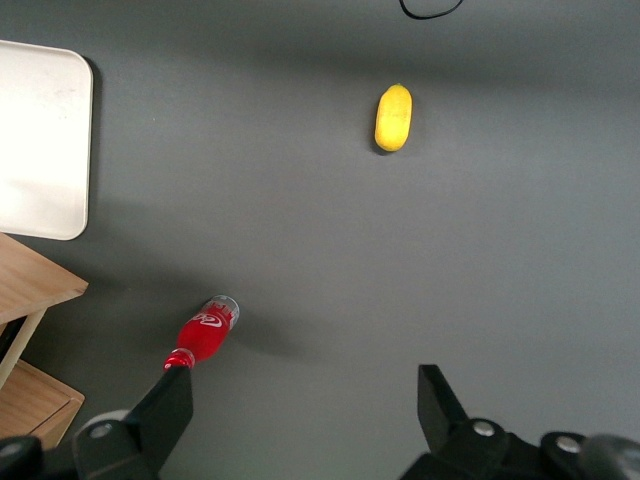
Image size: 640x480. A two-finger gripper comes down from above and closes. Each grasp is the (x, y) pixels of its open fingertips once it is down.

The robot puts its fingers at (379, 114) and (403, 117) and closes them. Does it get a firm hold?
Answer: No

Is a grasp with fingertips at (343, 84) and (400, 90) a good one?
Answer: No

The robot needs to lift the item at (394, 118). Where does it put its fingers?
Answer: [[368, 116], [412, 122]]

